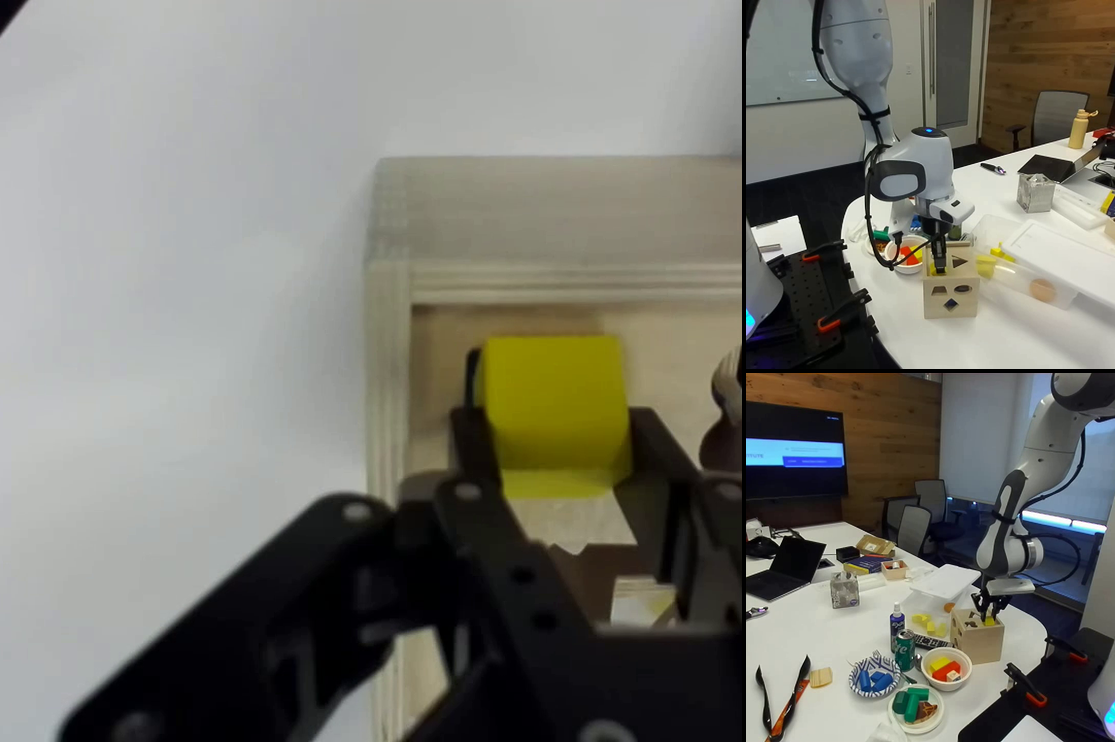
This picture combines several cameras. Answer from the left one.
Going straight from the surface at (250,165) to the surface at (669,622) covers 20.7 cm.
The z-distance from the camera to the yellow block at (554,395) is 15.8 cm.
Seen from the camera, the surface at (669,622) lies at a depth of 19.6 cm.
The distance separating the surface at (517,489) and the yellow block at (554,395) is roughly 2.1 cm.
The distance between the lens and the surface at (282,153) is 28.0 cm.
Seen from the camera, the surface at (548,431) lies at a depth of 15.5 cm.
